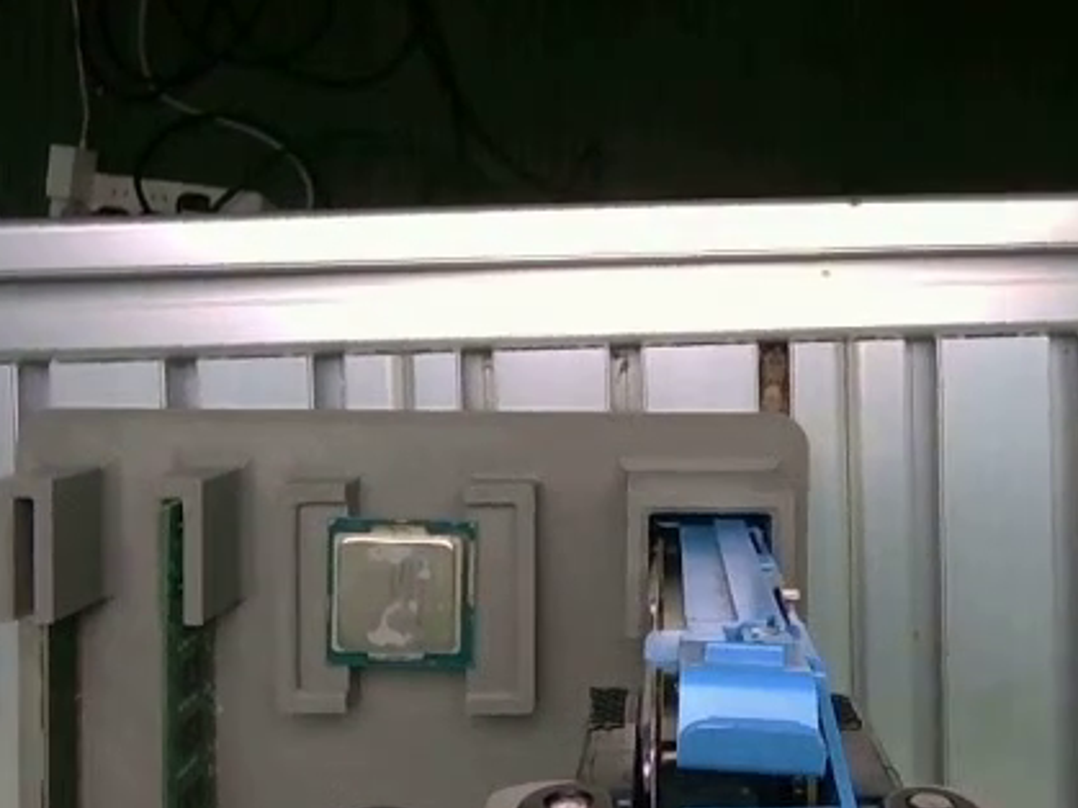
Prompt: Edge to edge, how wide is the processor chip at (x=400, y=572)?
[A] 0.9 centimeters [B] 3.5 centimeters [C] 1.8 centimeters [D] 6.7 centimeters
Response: [B]

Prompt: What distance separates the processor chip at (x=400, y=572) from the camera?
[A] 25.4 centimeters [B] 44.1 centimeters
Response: [A]

